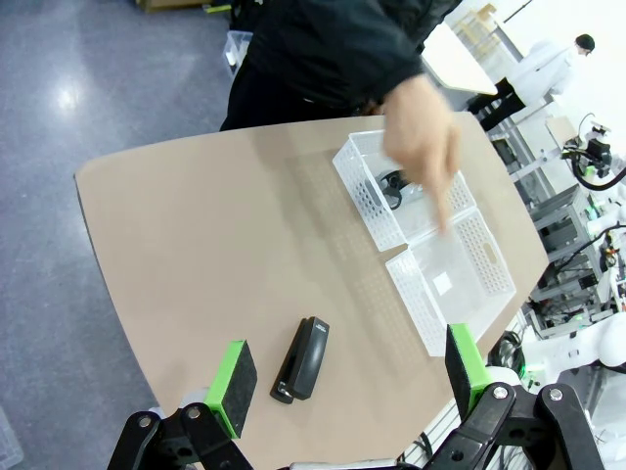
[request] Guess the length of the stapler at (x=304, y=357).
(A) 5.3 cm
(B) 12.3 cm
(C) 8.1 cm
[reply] (B) 12.3 cm
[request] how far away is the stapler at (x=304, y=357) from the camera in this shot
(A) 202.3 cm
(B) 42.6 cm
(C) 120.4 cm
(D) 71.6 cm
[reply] (B) 42.6 cm
